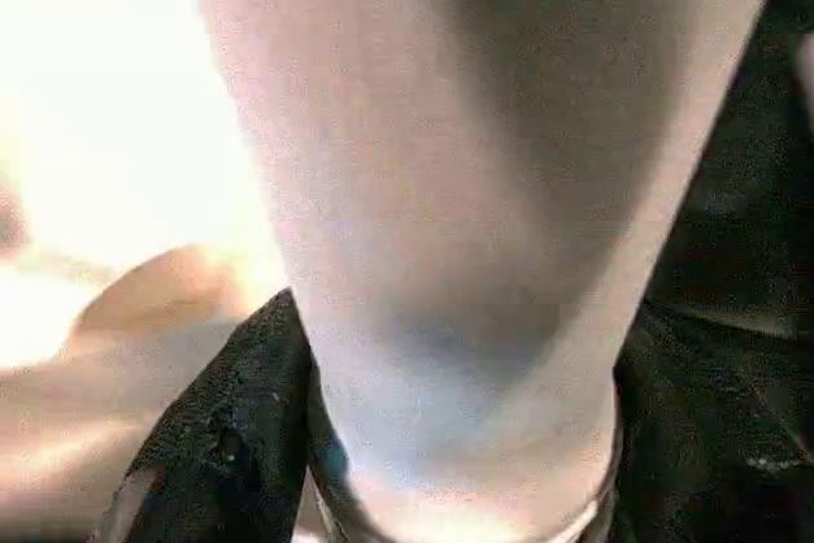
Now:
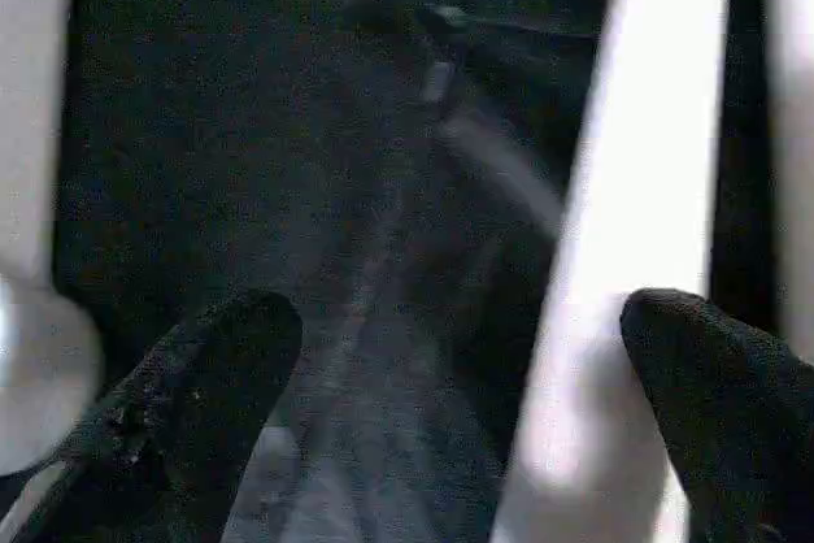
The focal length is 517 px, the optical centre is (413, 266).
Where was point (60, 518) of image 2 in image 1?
on the gripper
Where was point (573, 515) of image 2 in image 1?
out of view
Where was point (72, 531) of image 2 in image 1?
on the gripper
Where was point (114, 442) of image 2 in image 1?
on the gripper
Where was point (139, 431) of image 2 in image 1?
on the gripper
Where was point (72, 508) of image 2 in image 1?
on the gripper
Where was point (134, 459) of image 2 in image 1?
on the gripper
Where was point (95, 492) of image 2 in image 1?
on the gripper
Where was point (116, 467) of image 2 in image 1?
on the gripper
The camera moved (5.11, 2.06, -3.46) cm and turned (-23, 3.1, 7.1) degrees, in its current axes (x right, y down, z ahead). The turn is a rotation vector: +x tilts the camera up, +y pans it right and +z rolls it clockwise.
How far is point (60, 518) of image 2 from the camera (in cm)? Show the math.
Same point in image 1: it moves with the camera, so can't triangulate
Depth by eye: about 5.5 cm
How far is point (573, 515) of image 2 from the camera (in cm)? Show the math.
Same point in image 1: out of view, so can't triangulate
Depth by eye: about 9.2 cm
